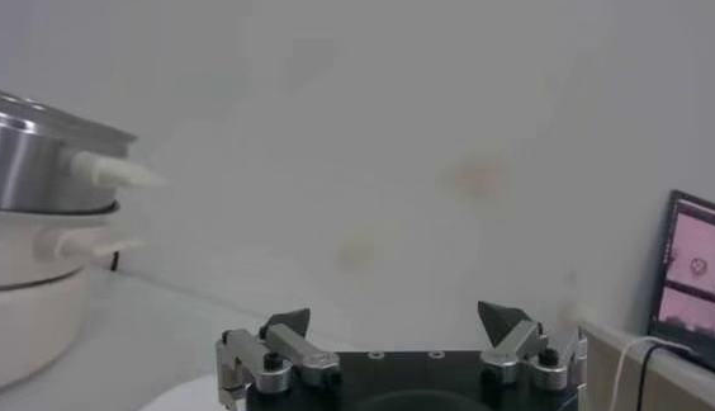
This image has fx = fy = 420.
Operator: What's the camera depth reading for pixel column 391, row 163? [centimeters]
Robot: Roughly 67.9 cm.
Operator: What is the depth value of pixel column 29, row 3? [centimeters]
Robot: Roughly 69.3 cm.
Operator: Where along the depth axis is pixel column 488, row 294, counting from the camera? [centimeters]
Robot: Roughly 68.7 cm.
Operator: Depth reading at pixel column 702, row 267? [centimeters]
Robot: Roughly 66.4 cm.
Operator: Does pixel column 629, row 52 lie beyond 30 cm of the camera?
Robot: Yes.
